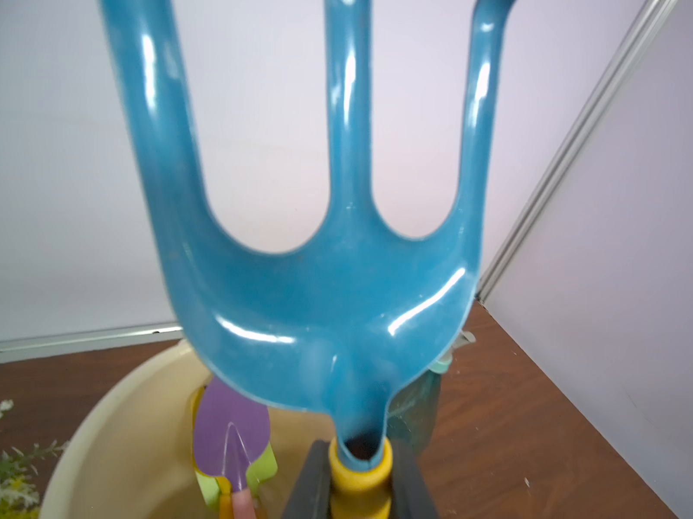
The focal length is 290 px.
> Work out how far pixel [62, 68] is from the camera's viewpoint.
Approx. 30.2 centimetres.
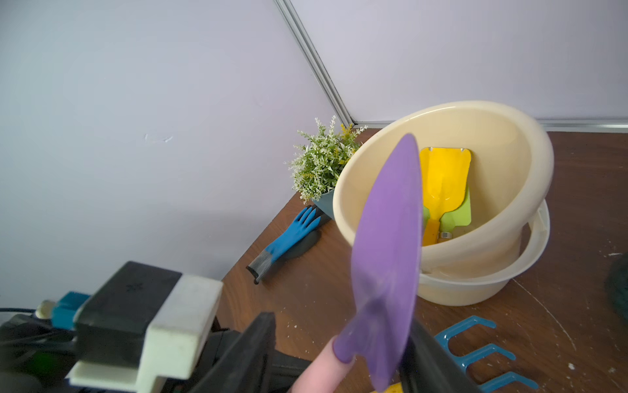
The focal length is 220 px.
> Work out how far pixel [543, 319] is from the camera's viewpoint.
Approx. 25.4 centimetres.
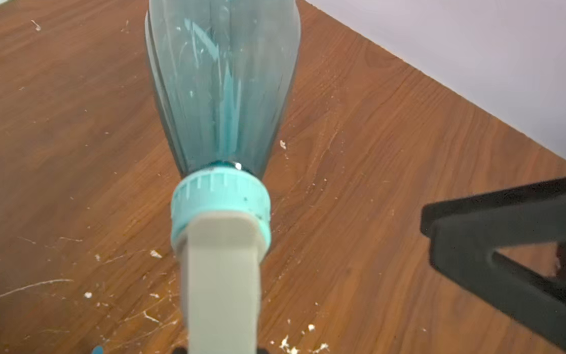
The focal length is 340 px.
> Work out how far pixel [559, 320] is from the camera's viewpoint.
Approx. 10.8 centimetres.
